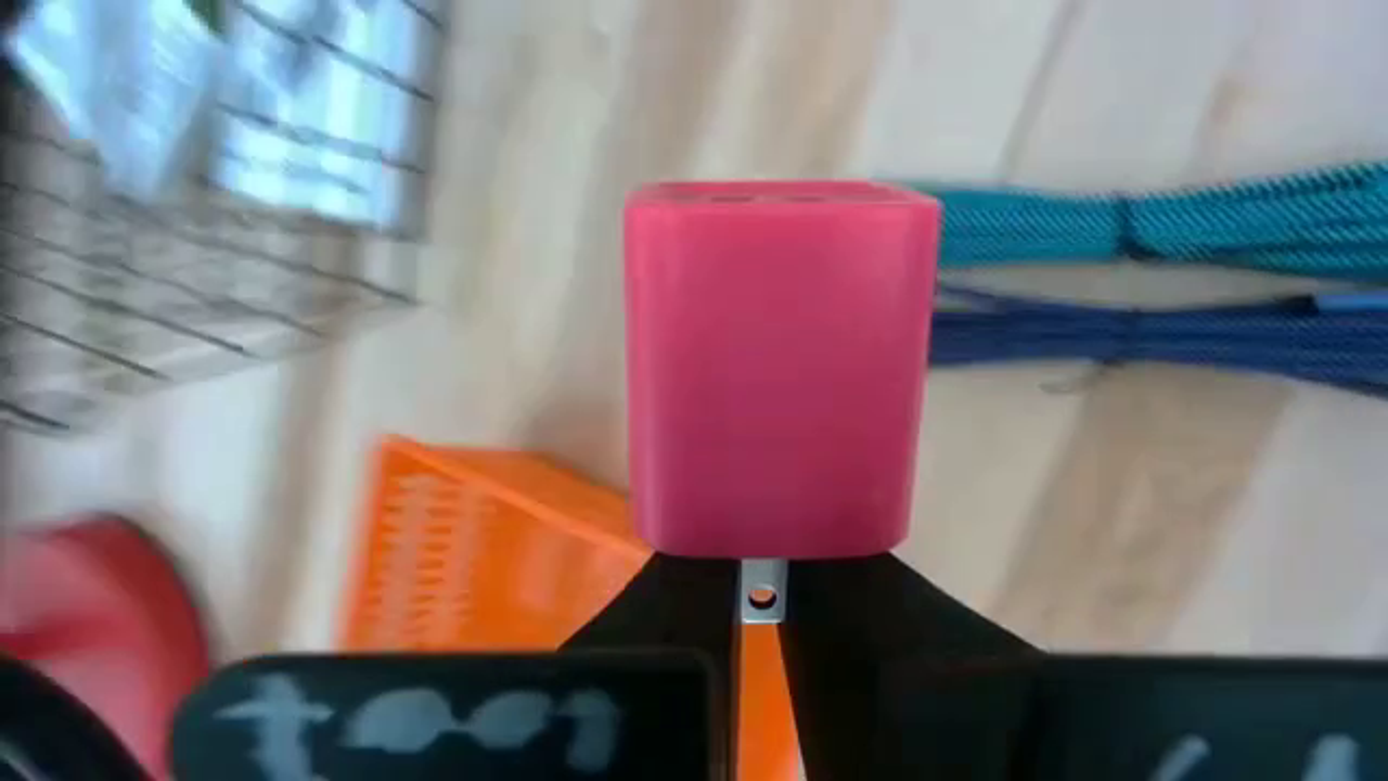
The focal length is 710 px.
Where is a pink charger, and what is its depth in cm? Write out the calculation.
Position in the image: (777, 267)
Endpoints: (630, 370), (924, 370)
Apparent size = 924 - 630 = 294 px
Physical size ≈ 3.1 cm
Depth = focal length × physical size / apparent size = 710 × 3.1 / 294 = 7.5 cm
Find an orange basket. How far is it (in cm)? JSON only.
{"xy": [504, 552], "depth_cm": 27.3}
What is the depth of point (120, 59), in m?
0.293
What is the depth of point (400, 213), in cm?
27.1
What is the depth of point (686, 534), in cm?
7.9
